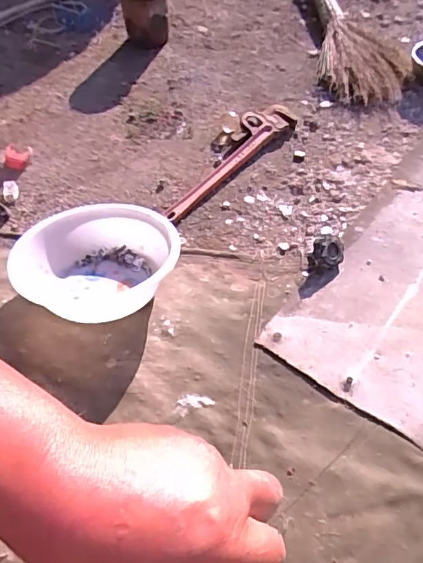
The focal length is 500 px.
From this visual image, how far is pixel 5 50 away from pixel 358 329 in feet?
4.10

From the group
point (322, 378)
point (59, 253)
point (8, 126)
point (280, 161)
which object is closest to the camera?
point (322, 378)

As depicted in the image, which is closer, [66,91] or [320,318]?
[320,318]

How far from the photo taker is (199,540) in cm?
21.1

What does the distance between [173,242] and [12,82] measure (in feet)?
2.75

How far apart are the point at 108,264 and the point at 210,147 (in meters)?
0.35

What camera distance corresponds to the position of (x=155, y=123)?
1.12m

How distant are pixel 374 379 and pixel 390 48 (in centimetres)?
79.0

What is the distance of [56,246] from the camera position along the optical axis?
34.30 inches

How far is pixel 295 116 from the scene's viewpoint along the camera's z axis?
106.8cm

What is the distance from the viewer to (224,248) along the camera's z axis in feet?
2.91

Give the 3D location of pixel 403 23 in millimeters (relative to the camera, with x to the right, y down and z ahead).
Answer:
(457, -615, 1196)

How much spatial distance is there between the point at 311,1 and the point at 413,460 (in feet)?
3.70

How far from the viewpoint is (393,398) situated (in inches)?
26.14

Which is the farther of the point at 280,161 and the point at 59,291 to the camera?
the point at 280,161

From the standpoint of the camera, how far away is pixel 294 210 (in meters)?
0.93

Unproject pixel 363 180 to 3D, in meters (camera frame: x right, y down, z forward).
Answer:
(0.288, -0.191, 0.939)

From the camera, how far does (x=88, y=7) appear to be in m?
1.48

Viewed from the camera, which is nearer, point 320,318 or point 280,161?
point 320,318

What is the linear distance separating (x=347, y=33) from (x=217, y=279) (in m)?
0.70

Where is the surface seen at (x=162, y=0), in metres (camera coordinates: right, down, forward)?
(-0.115, -0.671, 1.230)

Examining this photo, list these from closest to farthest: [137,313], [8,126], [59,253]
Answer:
1. [137,313]
2. [59,253]
3. [8,126]

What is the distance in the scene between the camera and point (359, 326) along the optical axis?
0.74m
